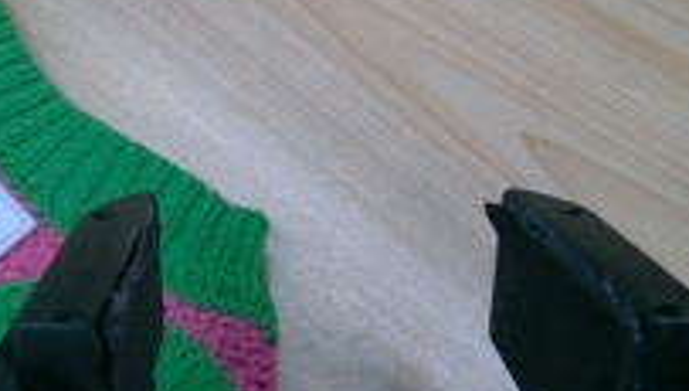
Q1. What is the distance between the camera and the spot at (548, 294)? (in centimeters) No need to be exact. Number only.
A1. 9

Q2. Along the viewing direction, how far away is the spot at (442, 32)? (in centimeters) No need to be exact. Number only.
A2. 17

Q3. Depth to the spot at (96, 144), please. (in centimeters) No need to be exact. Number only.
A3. 14

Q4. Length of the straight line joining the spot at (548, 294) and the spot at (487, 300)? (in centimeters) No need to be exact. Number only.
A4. 6

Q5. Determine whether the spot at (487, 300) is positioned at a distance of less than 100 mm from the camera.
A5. no

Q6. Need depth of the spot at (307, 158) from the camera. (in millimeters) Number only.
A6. 151

